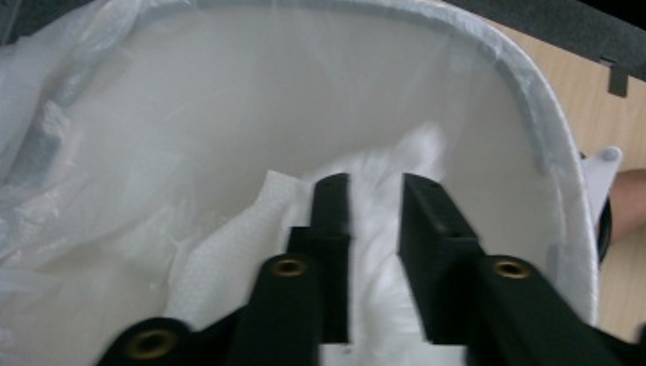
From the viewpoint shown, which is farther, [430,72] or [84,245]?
[430,72]

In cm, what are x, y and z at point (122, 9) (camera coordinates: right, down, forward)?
(-8.1, -7.0, 16.0)

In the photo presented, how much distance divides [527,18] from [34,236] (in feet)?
5.24

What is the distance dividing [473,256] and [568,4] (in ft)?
5.62

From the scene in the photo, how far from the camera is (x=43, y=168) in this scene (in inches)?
5.44

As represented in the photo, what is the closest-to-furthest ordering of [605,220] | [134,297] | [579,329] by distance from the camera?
1. [579,329]
2. [134,297]
3. [605,220]

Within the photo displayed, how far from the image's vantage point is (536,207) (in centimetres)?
14.6

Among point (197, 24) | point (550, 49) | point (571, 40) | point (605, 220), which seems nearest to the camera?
point (197, 24)

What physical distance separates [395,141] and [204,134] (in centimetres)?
10.9

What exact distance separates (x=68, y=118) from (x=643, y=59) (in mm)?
1720

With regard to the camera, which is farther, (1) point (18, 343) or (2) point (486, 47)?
(2) point (486, 47)

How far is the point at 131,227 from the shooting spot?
0.629 ft

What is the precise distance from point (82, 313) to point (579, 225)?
196 mm

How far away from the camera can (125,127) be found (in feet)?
0.60

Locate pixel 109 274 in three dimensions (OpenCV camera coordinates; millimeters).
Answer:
(-103, 44, 191)

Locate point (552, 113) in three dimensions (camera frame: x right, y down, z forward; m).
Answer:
(0.088, -0.027, 0.144)

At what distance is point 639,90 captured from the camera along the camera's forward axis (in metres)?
0.45

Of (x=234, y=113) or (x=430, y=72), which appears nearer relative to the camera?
(x=430, y=72)

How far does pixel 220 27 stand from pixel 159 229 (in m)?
0.12

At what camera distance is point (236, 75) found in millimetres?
202

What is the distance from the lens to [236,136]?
23.1cm

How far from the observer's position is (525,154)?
0.15 meters

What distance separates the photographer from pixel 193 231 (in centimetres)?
24.6
